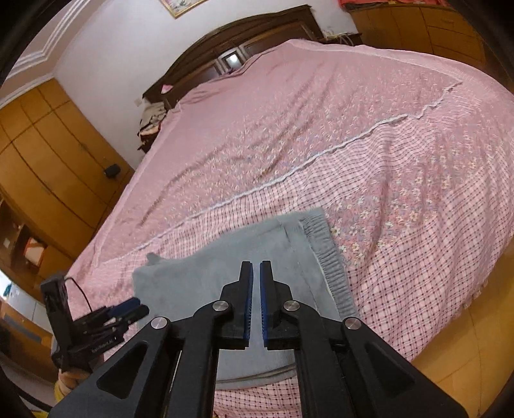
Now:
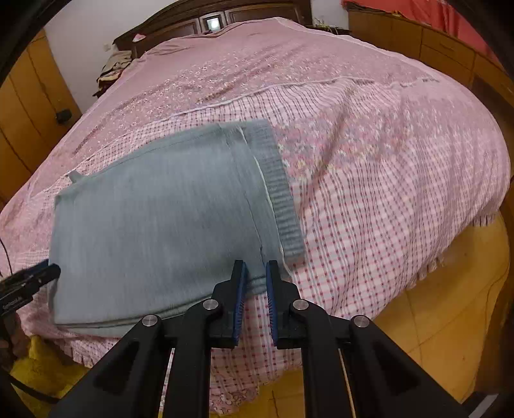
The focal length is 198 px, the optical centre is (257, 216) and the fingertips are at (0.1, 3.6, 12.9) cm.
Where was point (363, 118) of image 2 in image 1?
[405, 174]
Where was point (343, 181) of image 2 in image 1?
[392, 257]
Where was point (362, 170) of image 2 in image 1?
[407, 241]
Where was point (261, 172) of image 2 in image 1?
[320, 265]
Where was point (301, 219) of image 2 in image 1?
[359, 293]
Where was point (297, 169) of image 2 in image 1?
[353, 253]
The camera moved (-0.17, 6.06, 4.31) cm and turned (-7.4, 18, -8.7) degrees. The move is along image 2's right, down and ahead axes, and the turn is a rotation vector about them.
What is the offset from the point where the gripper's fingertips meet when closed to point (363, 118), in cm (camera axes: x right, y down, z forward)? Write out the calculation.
Match in image 1: (405, 174)
Lens distortion: too large to triangulate
Depth ≈ 18.5 cm
Right of the camera ≈ 12.5 cm
Down from the camera ≈ -11.5 cm
Offset = (right, down, depth) − fingertips = (12.5, -11.5, 18.5) − (0.1, 3.6, 12.9) = (12.4, -15.1, 5.6) cm
If I closed now, would that point be between the fingertips? no
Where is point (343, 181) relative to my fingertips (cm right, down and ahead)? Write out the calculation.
Match in image 1: (392, 257)
Lens distortion: too large to triangulate
Depth ≈ 15.2 cm
Right of the camera ≈ 7.2 cm
Down from the camera ≈ -2.9 cm
Offset = (right, down, depth) − fingertips = (7.2, -2.9, 15.2) − (0.1, 3.6, 12.9) = (7.1, -6.5, 2.3) cm
If I closed now, would that point be between the fingertips? no
